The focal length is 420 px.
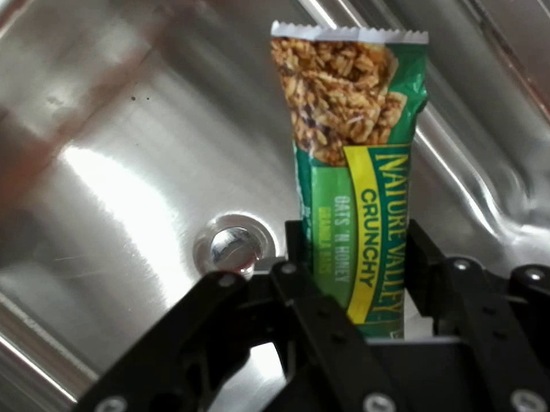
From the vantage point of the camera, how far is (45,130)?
0.310 metres

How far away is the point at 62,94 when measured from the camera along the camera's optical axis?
0.986 ft

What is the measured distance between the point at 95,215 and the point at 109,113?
83 mm

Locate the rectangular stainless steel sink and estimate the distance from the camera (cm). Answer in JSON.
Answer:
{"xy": [213, 137], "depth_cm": 31.7}

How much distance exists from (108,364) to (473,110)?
35.2 centimetres

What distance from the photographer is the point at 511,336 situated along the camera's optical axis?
0.283ft

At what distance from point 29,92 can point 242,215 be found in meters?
0.169

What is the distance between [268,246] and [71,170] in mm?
166

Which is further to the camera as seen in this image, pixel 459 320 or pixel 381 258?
pixel 381 258

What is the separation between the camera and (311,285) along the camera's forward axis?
4.54 inches

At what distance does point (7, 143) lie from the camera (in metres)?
0.297

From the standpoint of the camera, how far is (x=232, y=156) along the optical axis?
0.321 m

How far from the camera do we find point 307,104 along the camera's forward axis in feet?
0.442

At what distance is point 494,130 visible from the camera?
10.02 inches

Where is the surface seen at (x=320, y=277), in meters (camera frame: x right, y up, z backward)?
(0.016, -0.025, -0.147)

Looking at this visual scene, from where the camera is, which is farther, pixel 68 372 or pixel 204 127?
pixel 68 372

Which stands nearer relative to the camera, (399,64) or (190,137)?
(399,64)

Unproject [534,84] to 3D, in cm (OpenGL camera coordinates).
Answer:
(12.5, 5.9, -20.1)
